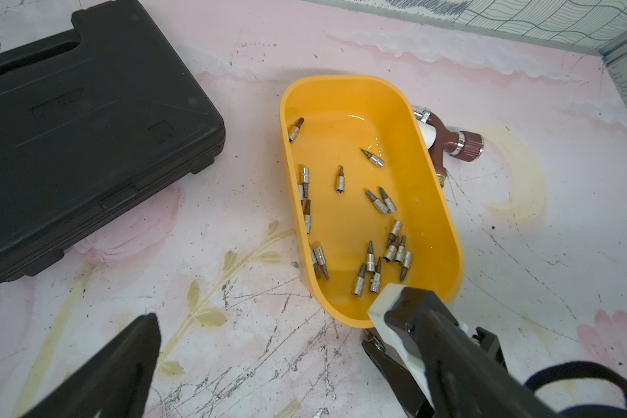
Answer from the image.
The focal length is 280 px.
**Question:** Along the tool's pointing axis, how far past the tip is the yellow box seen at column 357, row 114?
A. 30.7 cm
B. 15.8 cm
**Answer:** A.

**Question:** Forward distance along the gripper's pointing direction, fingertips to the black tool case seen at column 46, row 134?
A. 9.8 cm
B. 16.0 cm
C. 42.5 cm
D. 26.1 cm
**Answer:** B.

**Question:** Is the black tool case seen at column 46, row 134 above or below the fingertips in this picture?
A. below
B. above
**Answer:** B.

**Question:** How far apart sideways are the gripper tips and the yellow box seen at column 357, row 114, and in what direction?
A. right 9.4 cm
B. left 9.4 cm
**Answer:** A.

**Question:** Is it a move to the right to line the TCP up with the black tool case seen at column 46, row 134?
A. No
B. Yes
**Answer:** A.

